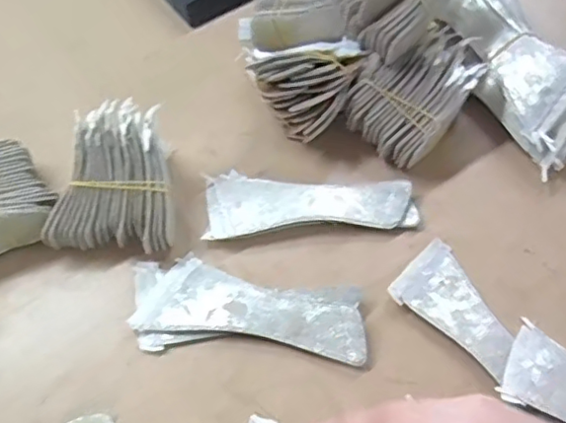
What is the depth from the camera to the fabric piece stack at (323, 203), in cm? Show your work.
Edges: (207, 208), (412, 193)
True size across the line of sight ~ 16.6 cm
Apparent size = sqrt((412 - 207)**2 + (208 - 193)**2) = 206 px
Focal length ~ 610 px
Distance = focal length * true size / apparent size = 610 * 16.6 / 206 = 49.2 cm
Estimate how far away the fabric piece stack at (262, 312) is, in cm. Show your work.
Edges: (135, 300), (363, 318)
True size across the line of sight ~ 16.6 cm
Apparent size = sqrt((363 - 135)**2 + (318 - 300)**2) = 229 px
Distance = focal length * true size / apparent size = 610 * 16.6 / 229 = 44.2 cm
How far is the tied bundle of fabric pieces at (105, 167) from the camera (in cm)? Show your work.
Edges: (107, 101), (107, 245)
True size across the line of sight ~ 11.0 cm
Apparent size = 245 - 101 = 144 px
Distance = focal length * true size / apparent size = 610 * 11.0 / 144 = 46.6 cm
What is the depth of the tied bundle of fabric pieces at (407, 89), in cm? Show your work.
Edges: (453, 29), (364, 140)
True size across the line of sight ~ 12.0 cm
Apparent size = sqrt((453 - 364)**2 + (140 - 29)**2) = 142 px
Distance = focal length * true size / apparent size = 610 * 12.0 / 142 = 51.5 cm
